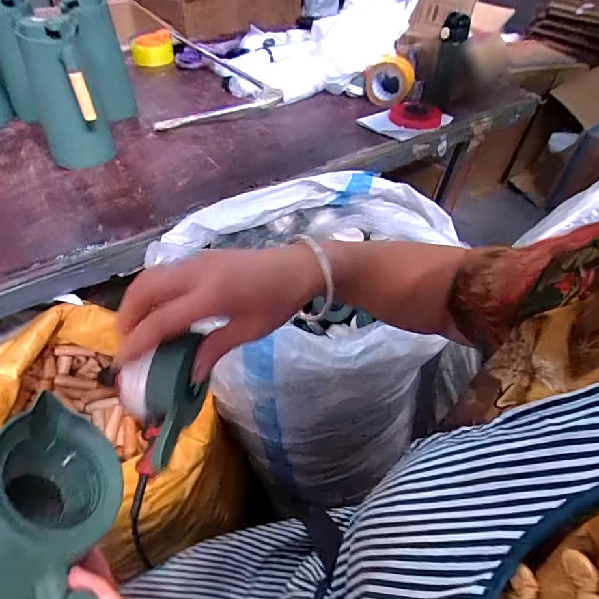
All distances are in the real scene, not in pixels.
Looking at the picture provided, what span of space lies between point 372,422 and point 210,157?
0.67 metres

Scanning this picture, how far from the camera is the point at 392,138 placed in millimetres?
985

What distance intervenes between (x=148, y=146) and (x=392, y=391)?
2.523 feet

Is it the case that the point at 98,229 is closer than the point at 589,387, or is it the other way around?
the point at 589,387

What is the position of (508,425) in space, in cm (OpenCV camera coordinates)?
(11.3, 6.8, 23.0)

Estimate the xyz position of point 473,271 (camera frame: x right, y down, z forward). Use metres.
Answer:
(0.151, -0.025, 0.365)

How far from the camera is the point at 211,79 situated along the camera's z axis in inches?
45.80

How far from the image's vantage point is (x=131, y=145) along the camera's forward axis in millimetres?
920

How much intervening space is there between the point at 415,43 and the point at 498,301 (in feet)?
3.39

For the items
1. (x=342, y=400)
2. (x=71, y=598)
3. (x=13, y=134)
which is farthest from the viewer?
(x=13, y=134)

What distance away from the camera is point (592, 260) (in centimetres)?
24.1

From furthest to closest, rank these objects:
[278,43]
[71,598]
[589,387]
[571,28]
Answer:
[571,28] > [278,43] > [71,598] > [589,387]

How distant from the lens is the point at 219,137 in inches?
37.83

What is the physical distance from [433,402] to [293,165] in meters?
0.68

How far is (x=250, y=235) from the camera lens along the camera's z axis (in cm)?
75.3

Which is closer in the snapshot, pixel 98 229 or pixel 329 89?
pixel 98 229

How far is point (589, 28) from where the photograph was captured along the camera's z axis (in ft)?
6.91

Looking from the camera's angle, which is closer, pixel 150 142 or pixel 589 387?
pixel 589 387

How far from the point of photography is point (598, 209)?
2.256 feet

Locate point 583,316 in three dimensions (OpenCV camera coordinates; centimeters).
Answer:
(15.8, 0.9, 23.8)

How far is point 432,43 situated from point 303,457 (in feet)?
3.61

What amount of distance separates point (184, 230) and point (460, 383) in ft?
2.07

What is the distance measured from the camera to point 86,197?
0.76m
